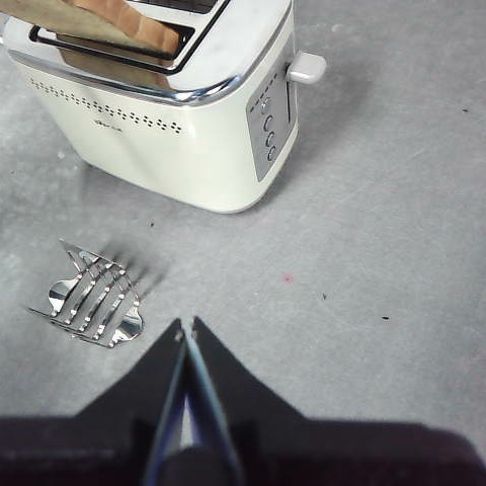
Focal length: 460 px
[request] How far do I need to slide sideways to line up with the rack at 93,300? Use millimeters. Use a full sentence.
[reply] To line the gripper up with the rack at 93,300, it needs to move 97 mm left.
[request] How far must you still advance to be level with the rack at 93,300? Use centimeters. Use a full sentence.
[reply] The fingertips would come level with the rack at 93,300 after a forward move of 31.1 cm.
